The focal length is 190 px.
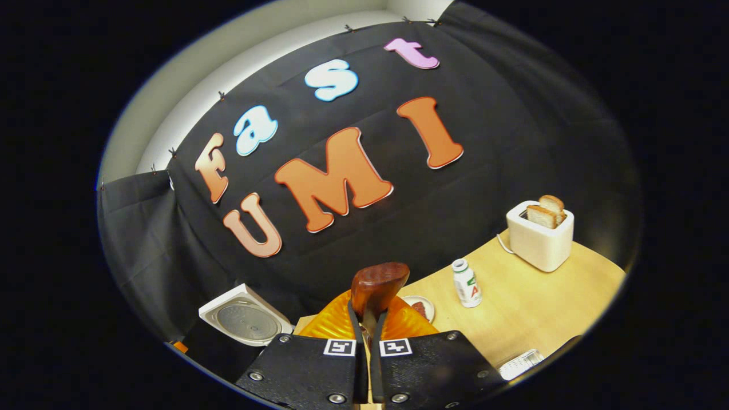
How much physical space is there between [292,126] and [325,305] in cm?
91.6

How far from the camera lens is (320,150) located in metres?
0.585

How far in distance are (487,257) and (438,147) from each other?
478 millimetres

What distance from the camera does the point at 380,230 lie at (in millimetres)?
650

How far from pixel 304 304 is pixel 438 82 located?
4.258ft

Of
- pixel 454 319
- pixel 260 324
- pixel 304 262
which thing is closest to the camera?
pixel 260 324

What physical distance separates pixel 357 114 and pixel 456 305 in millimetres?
759

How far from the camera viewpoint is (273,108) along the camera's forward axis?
21.60 inches

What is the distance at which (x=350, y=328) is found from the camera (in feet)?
0.250

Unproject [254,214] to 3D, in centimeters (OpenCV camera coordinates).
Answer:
(-44.7, 4.1, 65.1)

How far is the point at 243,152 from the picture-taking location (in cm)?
59.4

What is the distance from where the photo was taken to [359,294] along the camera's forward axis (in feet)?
0.290

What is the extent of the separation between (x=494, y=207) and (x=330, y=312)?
0.745m

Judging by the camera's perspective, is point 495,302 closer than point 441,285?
Yes

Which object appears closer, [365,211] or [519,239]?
[519,239]

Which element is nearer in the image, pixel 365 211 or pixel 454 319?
pixel 454 319

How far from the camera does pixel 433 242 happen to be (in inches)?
25.65

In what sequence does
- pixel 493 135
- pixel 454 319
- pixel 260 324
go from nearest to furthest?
pixel 260 324, pixel 454 319, pixel 493 135

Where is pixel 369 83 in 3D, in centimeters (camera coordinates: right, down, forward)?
(1.9, -49.1, 51.7)

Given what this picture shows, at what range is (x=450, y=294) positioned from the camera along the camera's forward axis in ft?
1.569

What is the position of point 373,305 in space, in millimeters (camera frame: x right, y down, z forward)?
(5, 65, 89)

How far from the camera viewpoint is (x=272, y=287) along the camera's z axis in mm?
772

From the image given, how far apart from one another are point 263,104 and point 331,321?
0.802 metres
